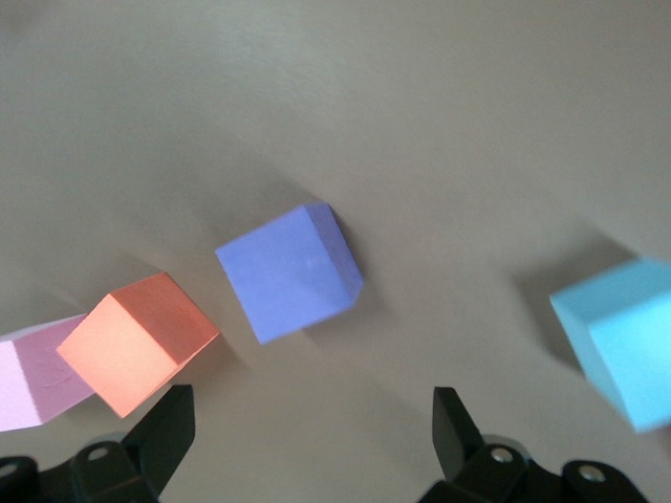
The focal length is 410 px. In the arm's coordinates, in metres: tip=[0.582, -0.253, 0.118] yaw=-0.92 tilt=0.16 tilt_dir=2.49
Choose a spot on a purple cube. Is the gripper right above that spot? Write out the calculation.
Purple cube: at (291, 272)
Spot straight below the gripper: (351, 321)
Offset right in the picture: about -0.025 m
Offset up in the picture: about 0.045 m
Picture right, in the arm's axes = (cos(yaw), sin(yaw)) = (cos(-0.92), sin(-0.92)) = (0.606, -0.796)
Picture up, in the arm's axes = (-sin(yaw), cos(yaw)) = (0.796, 0.606)
Move = offset right * picture right + offset up * picture up = -0.025 * (0.606, -0.796) + 0.045 * (0.796, 0.606) = (0.021, 0.047) m
New position = tip + move = (0.582, -0.253) + (0.021, 0.047) = (0.603, -0.206) m
Distance to move = sqrt(0.021^2 + 0.047^2) = 0.051 m
Lined up (within 0.02 m)? 0.051 >= 0.02, so no
